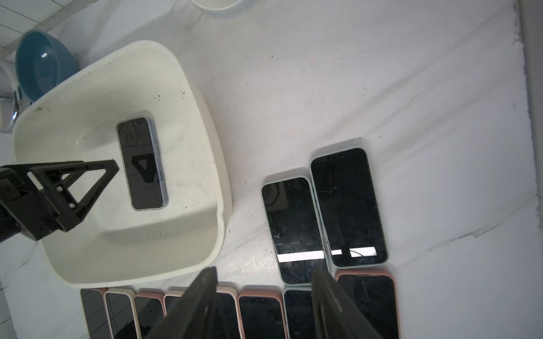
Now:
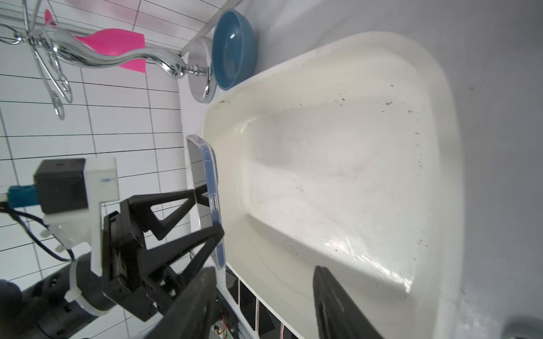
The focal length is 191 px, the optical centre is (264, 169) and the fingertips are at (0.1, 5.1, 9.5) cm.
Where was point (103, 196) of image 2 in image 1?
out of view
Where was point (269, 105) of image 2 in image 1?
[102, 112]
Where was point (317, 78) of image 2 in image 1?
[131, 78]
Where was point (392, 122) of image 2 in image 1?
[188, 103]
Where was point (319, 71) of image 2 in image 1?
[127, 70]
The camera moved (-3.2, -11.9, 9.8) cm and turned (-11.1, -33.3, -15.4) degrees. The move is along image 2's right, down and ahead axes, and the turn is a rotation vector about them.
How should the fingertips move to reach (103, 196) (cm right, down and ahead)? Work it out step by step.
Match in image 1: out of view, so can't triangulate
Depth ≈ 14.7 cm
Right of the camera ≈ -12.5 cm
Down from the camera ≈ 1.9 cm
Offset = (right, down, depth) - fingertips = (-12.5, 1.9, 14.7) - (0.1, 5.1, 9.5) = (-12.6, -3.2, 5.2) cm
Would closing now pinch that exact spot? no
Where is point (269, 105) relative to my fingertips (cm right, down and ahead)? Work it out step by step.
Match in image 1: (102, 112)
Lens distortion: small
Corrected for the turn = (102, 112) rotated by (11.1, 33.3, 15.4) degrees = (255, 65)
Shift in y = 65 - 105 = -40 px
Pixels from centre = 65 - 169 = -104 px
Depth = (focal length · move down - pixels from centre · move ahead) / shift = (191 · (-11.9) - (-104) · 9.8) / (-40) = (-2272.9 - (-1019.2)) / (-40) = -1253.7 / (-40) = 31.3 cm
Right of the camera ≈ 0.7 cm
Down from the camera ≈ -9.8 cm
Offset = (right, down, depth) - fingertips = (0.7, -9.8, 31.3) - (0.1, 5.1, 9.5) = (0.6, -14.9, 21.8) cm
Would closing now pinch that exact spot? no
